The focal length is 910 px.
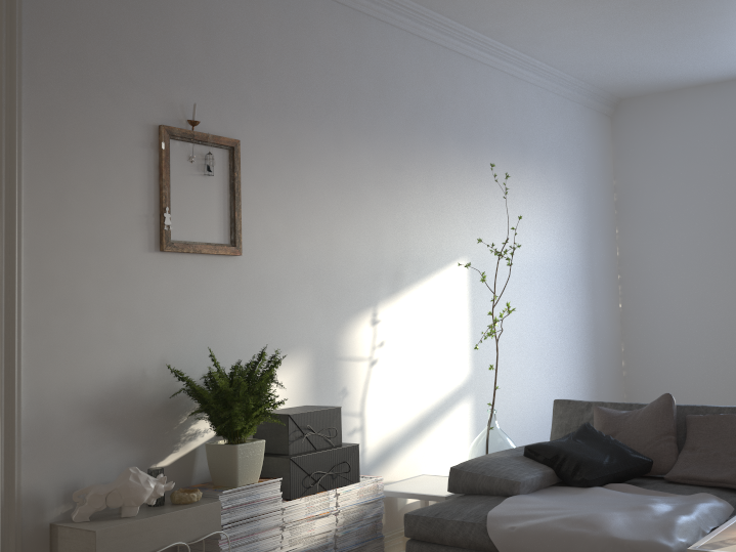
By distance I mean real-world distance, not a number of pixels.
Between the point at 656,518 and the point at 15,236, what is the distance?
236 centimetres

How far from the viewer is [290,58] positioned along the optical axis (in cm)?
399

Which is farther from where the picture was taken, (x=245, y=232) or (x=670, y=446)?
(x=670, y=446)

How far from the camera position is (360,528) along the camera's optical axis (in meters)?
3.79

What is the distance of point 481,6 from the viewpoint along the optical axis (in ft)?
15.3

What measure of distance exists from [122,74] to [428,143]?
1933 millimetres

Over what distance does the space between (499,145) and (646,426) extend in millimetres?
2034

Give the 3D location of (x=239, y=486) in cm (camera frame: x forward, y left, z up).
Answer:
(329, 46, -75)

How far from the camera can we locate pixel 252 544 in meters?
3.31

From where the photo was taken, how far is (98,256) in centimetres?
317

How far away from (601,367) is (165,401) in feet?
12.7

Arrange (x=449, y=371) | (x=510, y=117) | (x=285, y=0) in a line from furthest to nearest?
1. (x=510, y=117)
2. (x=449, y=371)
3. (x=285, y=0)

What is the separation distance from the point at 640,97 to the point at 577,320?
1820 mm

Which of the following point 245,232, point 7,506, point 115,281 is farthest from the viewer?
point 245,232

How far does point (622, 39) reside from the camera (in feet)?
17.2

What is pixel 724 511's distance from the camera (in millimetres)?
3335

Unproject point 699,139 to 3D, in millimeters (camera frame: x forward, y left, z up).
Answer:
(6361, -2383, 978)

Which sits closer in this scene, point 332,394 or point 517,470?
point 517,470

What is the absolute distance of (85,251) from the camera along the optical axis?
313cm

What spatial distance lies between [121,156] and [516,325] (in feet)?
9.49

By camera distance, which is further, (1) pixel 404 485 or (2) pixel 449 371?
(2) pixel 449 371

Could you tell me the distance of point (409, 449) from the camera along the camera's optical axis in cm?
452

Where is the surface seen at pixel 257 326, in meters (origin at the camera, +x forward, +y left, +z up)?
(3.74, 0.45, -0.20)
